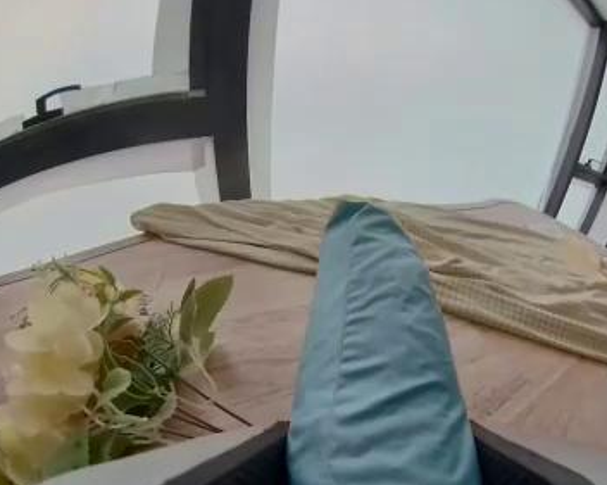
**What's the distance to the umbrella at (380,373) from the camera position?**
roughly 8 cm

**Depth estimate for point (583,427), please.**
roughly 8 cm

**Estimate the distance from the camera to point (400,323).**
roughly 9 cm

**Work out how far point (395,408) is from the camera's viewpoint.**
roughly 7 cm

